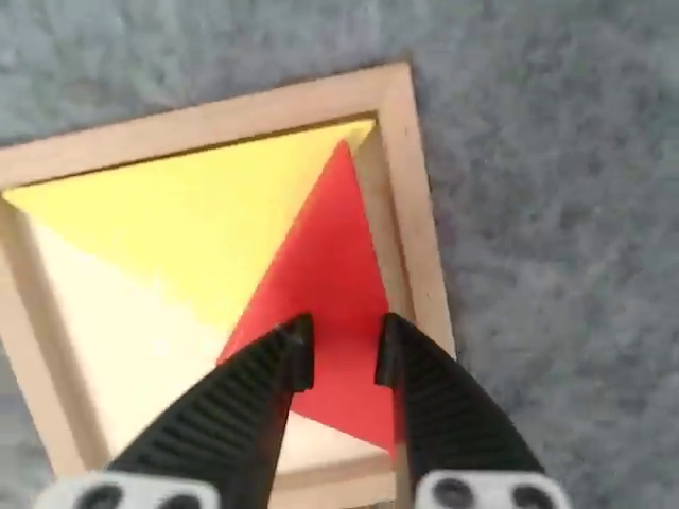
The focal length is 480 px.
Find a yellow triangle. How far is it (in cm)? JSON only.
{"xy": [194, 223], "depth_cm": 12.3}
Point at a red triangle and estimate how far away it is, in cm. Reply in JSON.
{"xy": [324, 270], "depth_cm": 12.5}
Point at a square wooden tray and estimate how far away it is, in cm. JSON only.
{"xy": [389, 159], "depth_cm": 11.9}
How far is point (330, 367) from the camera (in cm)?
13.0
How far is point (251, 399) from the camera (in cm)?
9.4
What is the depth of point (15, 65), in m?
0.123
